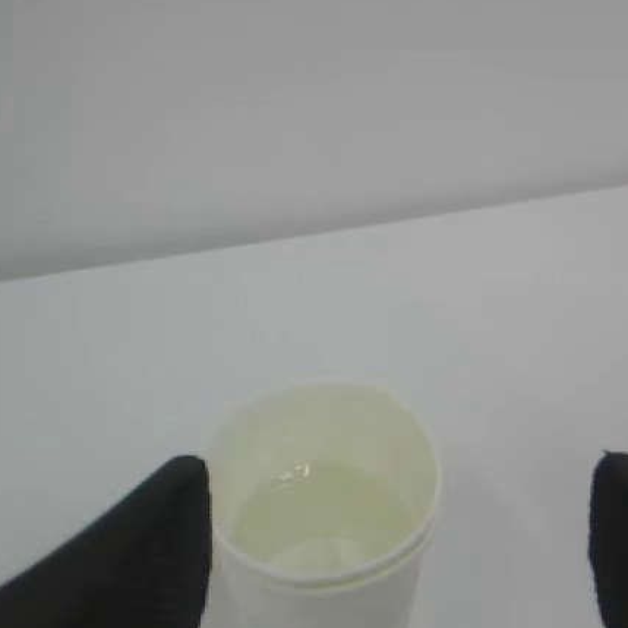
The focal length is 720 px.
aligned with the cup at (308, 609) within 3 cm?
no
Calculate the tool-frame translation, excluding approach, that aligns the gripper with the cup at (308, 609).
0.023 m left; 0.064 m down
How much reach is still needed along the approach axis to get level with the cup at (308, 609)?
0.046 m
